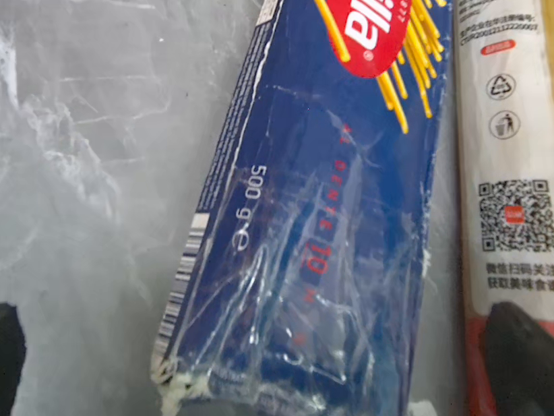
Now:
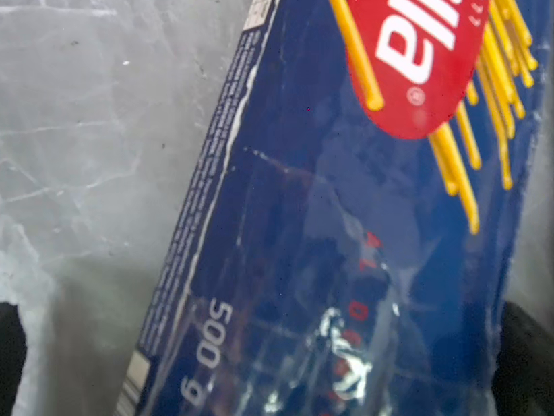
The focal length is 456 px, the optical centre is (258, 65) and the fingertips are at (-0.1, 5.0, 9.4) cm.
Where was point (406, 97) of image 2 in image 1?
[363, 56]
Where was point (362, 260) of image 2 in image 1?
[342, 139]
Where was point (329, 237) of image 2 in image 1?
[322, 127]
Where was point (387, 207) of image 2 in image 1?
[354, 113]
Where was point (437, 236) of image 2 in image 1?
[382, 130]
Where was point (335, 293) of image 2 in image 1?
[327, 155]
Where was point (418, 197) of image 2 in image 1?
[371, 109]
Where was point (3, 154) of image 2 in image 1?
[75, 92]
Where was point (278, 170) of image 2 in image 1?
[289, 94]
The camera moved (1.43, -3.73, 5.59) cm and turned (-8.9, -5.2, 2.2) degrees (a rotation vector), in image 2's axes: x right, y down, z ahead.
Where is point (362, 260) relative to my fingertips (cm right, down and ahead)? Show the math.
Match in image 1: (342, 139)
Lens distortion: small
With the camera's turn undone = (342, 139) rotated by (8.9, 5.2, -2.2) degrees = (386, 64)
Disparity in y = 64 - 260 = -196 px
Pixels from centre = 64 - 65 = -1 px
Depth = (focal length * move down - pixels from centre * move ahead) / disparity = (456 * (-3.73) - (-1) * 5.59) / (-196) = (-1700.88 - (-5.59)) / (-196) = -1695.29 / (-196) = 8.6 cm
Right of the camera: about 2.0 cm
Down from the camera: about 3.5 cm
From the fingertips = (right, down, depth) - fingertips = (2.0, 3.5, 8.6) - (-0.1, 5.0, 9.4) = (2.1, -1.5, -0.8) cm
Is that point where the fingertips would close? maybe
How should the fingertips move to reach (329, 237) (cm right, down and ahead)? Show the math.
Match in image 1: (322, 127)
Lens distortion: small
With the camera's turn undone = (322, 127) rotated by (8.9, 5.2, -2.2) degrees = (365, 53)
Disparity in y = 53 - 237 = -184 px
Pixels from centre = 53 - 65 = -12 px
Depth = (focal length * move down - pixels from centre * move ahead) / disparity = (456 * (-3.73) - (-12) * 5.59) / (-184) = (-1700.88 - (-67.08)) / (-184) = -1633.8 / (-184) = 8.9 cm
Right of the camera: about 1.4 cm
Down from the camera: about 3.1 cm
From the fingertips = (right, down, depth) - fingertips = (1.4, 3.1, 8.9) - (-0.1, 5.0, 9.4) = (1.5, -1.9, -0.5) cm
Is that point where the fingertips would close? no
